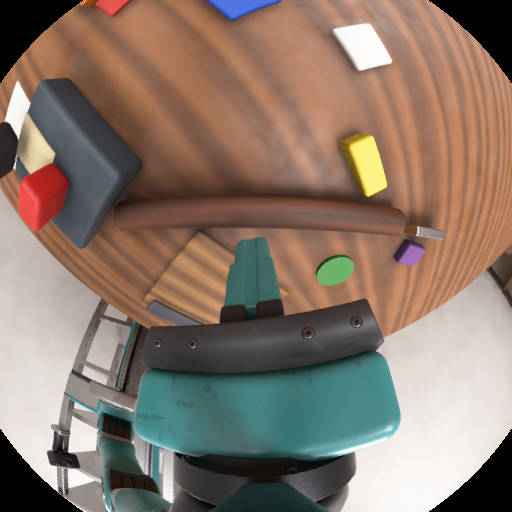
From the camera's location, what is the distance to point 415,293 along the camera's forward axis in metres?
0.332

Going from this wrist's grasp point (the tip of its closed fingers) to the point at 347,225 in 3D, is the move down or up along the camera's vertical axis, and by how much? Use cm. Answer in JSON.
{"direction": "up", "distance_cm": 3.3}

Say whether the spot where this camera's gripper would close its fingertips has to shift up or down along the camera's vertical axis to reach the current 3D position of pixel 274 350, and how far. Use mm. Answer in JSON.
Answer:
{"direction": "down", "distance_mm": 29}

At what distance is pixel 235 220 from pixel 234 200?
0.72 inches

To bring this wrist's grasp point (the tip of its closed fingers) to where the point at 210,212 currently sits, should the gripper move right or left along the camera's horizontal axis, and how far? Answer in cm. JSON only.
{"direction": "left", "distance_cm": 4.1}

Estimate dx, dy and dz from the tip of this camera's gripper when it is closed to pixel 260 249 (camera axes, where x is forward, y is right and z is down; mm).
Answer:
(-24, 2, -6)

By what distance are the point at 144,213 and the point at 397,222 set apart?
271mm

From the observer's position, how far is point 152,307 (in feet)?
0.982

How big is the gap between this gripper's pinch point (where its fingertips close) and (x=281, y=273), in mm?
139

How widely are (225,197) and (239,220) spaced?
0.082ft

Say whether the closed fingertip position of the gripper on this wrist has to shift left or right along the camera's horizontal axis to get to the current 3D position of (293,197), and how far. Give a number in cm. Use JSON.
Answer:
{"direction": "right", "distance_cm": 3.4}

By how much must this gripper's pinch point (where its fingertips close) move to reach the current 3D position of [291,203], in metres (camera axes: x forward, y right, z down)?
(0.031, 0.032, -0.050)

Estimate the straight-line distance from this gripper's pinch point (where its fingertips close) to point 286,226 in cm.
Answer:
5.9

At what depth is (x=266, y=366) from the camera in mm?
52

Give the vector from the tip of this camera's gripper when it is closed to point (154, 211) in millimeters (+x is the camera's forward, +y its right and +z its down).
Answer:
(26, -98, -45)

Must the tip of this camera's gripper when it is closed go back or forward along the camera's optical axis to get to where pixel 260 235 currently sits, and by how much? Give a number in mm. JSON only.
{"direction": "forward", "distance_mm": 88}

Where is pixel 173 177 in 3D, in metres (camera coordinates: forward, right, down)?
(0.168, -0.085, -0.081)

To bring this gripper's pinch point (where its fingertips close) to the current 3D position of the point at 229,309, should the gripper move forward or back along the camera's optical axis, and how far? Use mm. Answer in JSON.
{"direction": "back", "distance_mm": 52}

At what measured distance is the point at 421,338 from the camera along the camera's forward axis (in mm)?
1245

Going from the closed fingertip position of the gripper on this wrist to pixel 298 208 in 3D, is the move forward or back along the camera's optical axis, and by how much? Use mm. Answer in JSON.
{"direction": "forward", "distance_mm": 31}
